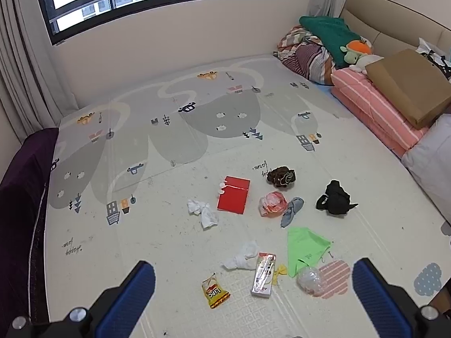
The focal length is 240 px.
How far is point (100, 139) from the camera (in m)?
1.039
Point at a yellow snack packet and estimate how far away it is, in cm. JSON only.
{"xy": [212, 291], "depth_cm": 65.8}
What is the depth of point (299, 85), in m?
1.335
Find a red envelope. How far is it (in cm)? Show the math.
Location: (232, 201)
Edges: (230, 211), (237, 177)
Span in pixels = √((237 - 230)² + (211 - 177)²) = 35 px
Real span ≈ 12.4 cm
Depth = focal length · real span / span in pixels = 240 · 12.4 / 35 = 85.0 cm
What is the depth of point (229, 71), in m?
1.416
